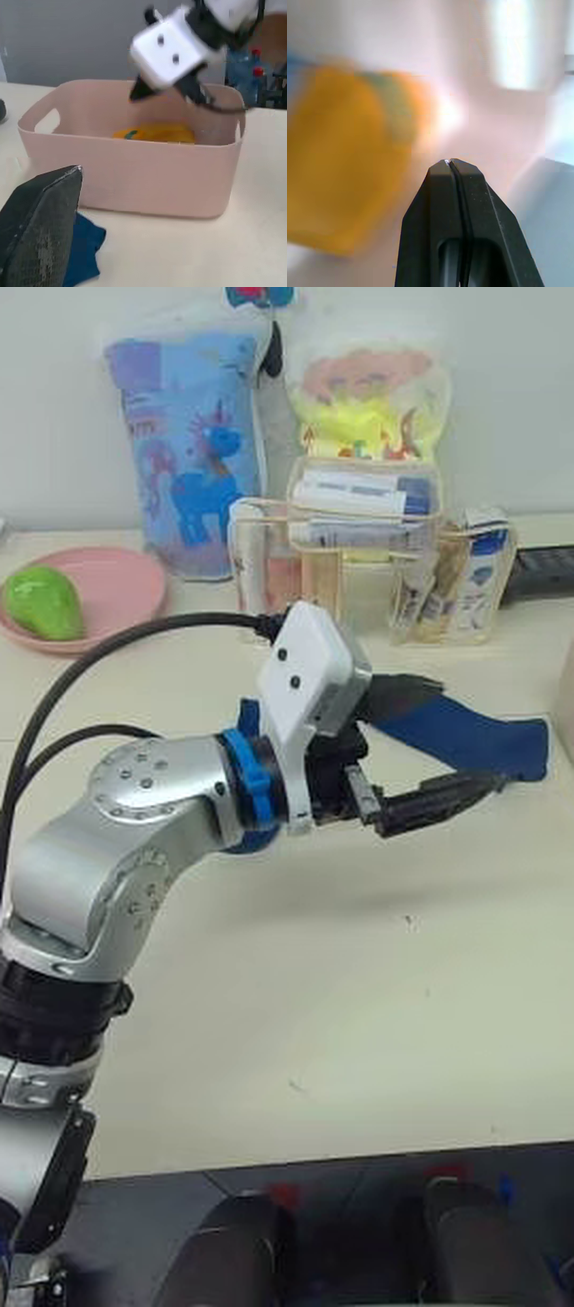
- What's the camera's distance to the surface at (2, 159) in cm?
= 47.2
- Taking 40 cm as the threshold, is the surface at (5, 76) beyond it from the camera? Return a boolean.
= true
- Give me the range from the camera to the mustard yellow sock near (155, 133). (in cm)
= 43.9
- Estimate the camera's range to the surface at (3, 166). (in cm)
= 45.4
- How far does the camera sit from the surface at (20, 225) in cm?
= 6.6
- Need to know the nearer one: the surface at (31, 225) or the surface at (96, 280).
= surface at (31, 225)
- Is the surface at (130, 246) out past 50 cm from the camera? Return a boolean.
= false
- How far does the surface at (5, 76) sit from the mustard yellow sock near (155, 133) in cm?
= 60.9
